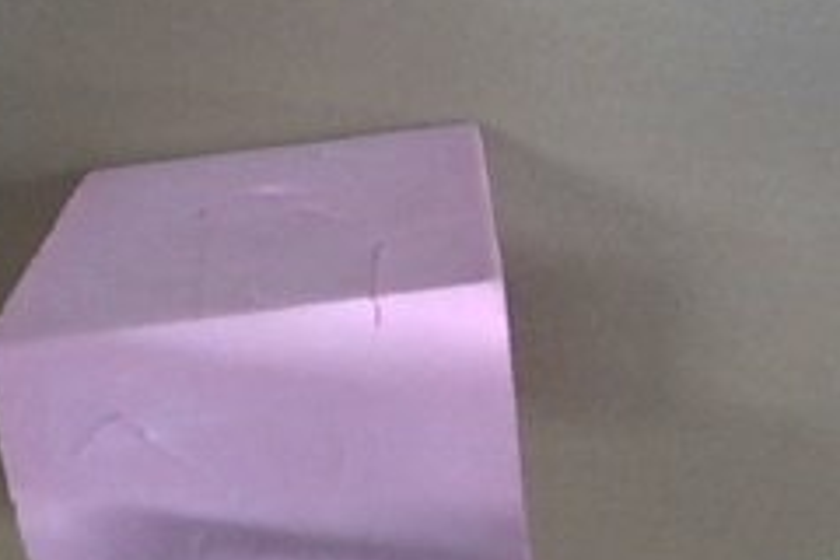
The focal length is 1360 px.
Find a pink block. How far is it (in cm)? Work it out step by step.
Pixel: (246, 355)
Edge pixels: (9, 469), (512, 401)
Size in pixels = √((512 - 9)² + (469 - 401)²) = 508 px
Actual size ≈ 6.2 cm
Distance from the camera = focal length × actual size / size in pixels = 1360 × 6.2 / 508 = 16.6 cm
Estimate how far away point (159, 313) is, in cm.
16.5
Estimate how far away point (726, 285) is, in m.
0.229
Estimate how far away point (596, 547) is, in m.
0.243
